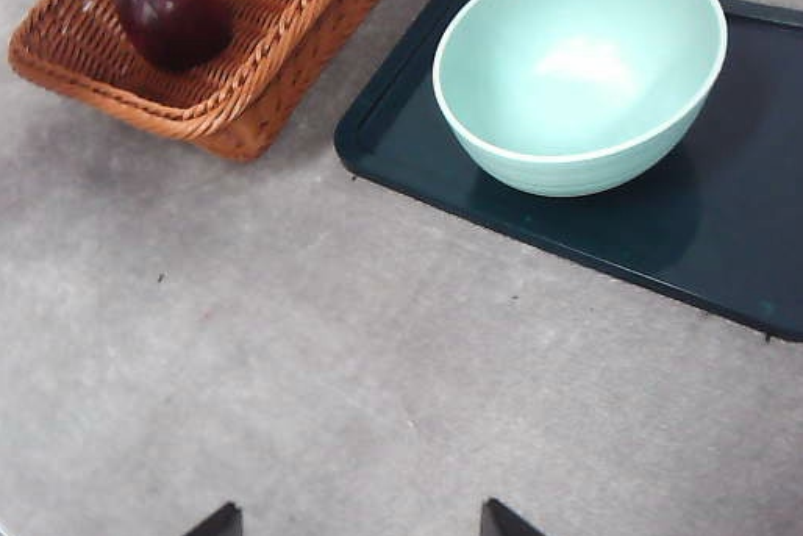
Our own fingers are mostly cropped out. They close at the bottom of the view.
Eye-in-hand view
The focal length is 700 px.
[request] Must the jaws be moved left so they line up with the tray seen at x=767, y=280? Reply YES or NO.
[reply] NO.
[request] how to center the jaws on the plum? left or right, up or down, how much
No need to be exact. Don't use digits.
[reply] Left eleven centimetres, up ten centimetres.
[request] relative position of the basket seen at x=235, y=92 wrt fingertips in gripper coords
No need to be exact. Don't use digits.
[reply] Left six centimetres, up seven centimetres, forward twenty-seven centimetres.
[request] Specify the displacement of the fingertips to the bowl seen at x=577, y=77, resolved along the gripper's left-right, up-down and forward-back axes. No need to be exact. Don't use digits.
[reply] Right eleven centimetres, up seven centimetres, forward twenty-eight centimetres.
